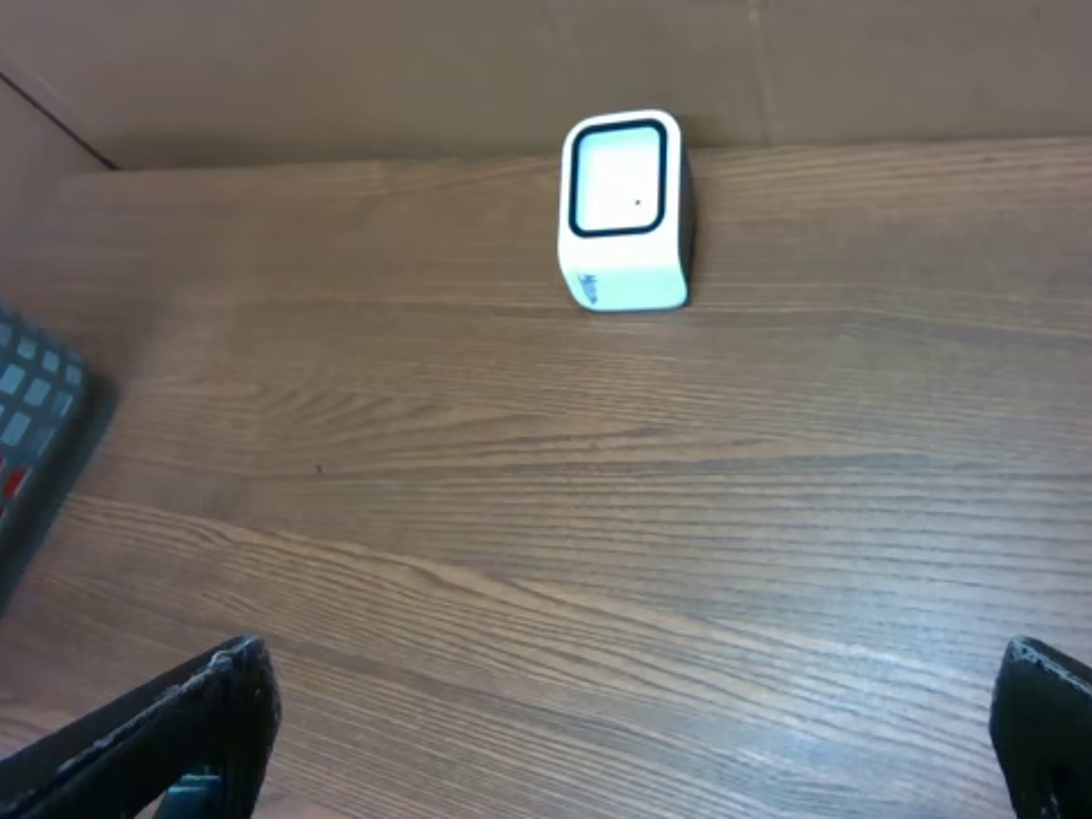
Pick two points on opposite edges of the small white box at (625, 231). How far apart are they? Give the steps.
Actual span ≈ 14.1 cm
Edges: (625, 112), (625, 310)
Apparent span = 310 - 112 = 198 px
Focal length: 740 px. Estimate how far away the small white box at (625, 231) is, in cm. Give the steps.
Depth = focal length * actual span / apparent span = 740 * 14.1 / 198 = 52.7 cm
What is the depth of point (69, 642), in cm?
58.5
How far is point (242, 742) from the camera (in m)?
0.09
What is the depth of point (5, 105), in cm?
85.1
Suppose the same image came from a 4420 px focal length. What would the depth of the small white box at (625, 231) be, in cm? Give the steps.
Depth = focal length * actual span / apparent span = 4420 * 14.1 / 198 = 314.8 cm
